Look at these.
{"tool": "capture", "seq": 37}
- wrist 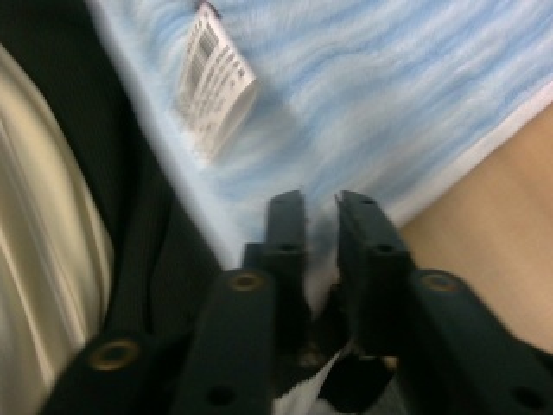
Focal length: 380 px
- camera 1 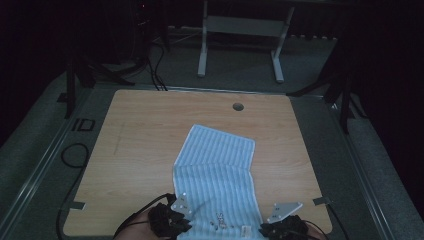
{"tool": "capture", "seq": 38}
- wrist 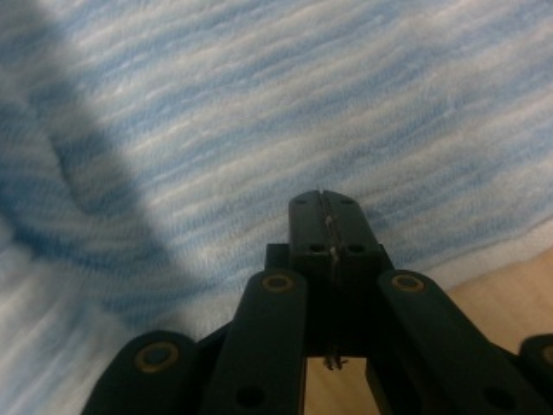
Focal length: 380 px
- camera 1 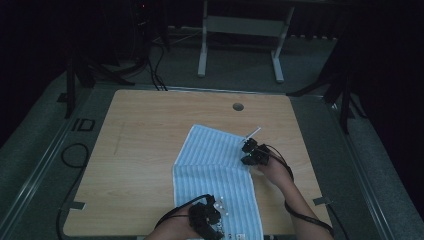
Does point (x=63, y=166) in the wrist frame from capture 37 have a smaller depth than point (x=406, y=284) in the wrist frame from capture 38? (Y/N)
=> N
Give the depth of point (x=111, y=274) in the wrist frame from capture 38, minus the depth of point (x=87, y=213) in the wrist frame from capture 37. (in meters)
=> -0.074
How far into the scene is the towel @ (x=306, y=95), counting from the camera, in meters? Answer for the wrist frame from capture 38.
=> 0.117
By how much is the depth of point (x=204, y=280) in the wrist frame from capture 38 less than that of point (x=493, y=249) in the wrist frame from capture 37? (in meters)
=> 0.034
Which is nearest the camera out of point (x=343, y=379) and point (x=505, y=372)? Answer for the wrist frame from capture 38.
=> point (x=505, y=372)
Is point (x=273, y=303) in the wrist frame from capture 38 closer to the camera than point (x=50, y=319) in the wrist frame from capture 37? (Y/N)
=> Y
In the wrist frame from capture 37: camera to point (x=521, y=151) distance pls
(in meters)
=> 0.153
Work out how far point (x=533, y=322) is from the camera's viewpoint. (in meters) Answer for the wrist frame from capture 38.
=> 0.111
